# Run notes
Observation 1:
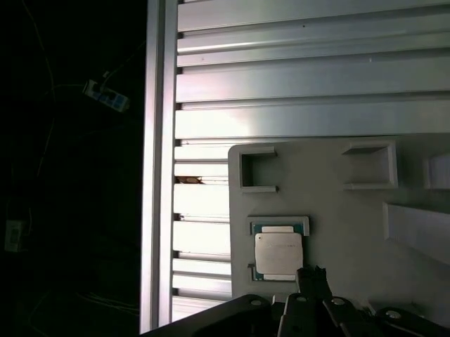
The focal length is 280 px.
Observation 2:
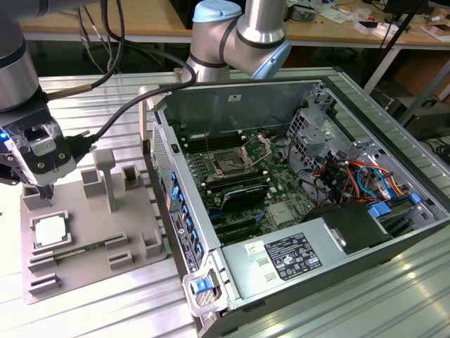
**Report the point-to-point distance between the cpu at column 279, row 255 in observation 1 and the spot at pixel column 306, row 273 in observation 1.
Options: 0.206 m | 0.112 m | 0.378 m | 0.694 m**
0.112 m

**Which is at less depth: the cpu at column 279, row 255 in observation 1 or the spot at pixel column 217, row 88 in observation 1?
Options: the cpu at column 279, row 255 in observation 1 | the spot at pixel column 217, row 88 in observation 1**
the cpu at column 279, row 255 in observation 1

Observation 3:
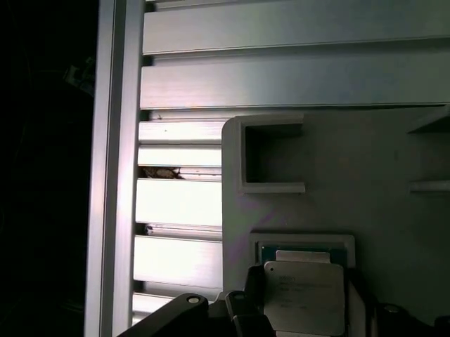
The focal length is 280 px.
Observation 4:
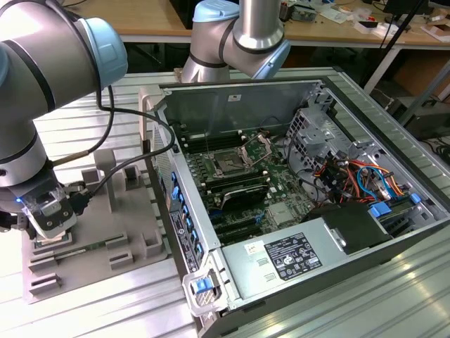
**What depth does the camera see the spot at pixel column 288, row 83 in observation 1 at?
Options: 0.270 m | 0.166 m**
0.270 m

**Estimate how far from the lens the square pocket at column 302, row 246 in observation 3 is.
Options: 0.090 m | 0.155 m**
0.155 m

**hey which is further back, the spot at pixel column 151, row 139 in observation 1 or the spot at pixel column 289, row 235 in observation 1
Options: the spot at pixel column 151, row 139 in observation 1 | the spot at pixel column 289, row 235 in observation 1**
the spot at pixel column 151, row 139 in observation 1

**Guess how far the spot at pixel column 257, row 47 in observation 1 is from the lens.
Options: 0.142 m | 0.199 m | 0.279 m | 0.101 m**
0.279 m

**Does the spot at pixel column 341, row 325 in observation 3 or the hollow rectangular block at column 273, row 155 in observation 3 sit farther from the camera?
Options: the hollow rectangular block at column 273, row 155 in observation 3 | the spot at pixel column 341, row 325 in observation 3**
the hollow rectangular block at column 273, row 155 in observation 3

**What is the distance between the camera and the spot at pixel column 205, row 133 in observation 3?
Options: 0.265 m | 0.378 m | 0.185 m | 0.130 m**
0.185 m

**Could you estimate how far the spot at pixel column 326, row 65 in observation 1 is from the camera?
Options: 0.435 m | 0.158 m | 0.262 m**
0.262 m

